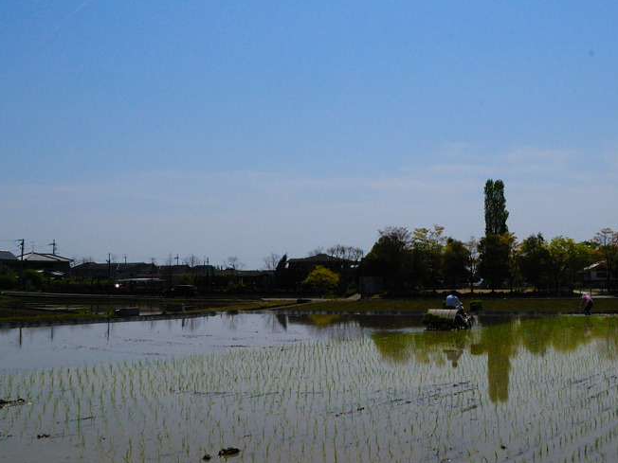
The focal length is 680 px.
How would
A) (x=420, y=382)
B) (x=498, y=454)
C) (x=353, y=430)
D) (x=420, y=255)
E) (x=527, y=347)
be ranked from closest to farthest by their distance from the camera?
(x=498, y=454)
(x=353, y=430)
(x=420, y=382)
(x=527, y=347)
(x=420, y=255)

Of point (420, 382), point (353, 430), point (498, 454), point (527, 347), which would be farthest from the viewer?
point (527, 347)

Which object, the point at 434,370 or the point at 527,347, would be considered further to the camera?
the point at 527,347

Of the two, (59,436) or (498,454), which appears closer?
(498,454)

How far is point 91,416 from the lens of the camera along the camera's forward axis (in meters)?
12.1

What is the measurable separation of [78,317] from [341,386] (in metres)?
26.4

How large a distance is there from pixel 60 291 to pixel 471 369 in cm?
6838

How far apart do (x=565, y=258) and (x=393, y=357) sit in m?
45.5

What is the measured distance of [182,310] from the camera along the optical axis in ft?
155

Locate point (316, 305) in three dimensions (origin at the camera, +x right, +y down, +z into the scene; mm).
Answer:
(579, 5669, 52309)

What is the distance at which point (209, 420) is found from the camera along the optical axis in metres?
11.6

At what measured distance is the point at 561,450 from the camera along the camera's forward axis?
919 centimetres

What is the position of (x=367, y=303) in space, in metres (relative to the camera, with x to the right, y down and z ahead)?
(4.47, 5.49, 51.77)

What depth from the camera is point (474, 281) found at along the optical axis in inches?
2712

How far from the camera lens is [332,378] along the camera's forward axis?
16.2 metres

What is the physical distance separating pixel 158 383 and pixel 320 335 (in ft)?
44.1

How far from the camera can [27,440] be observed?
1047 cm

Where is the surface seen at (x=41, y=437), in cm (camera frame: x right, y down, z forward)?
(-405, 313, 1060)

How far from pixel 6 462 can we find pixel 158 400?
4370 millimetres

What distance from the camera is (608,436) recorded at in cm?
987

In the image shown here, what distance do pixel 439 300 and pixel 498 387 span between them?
39.7m

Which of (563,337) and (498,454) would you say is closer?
(498,454)

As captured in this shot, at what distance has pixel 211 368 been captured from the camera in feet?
59.8
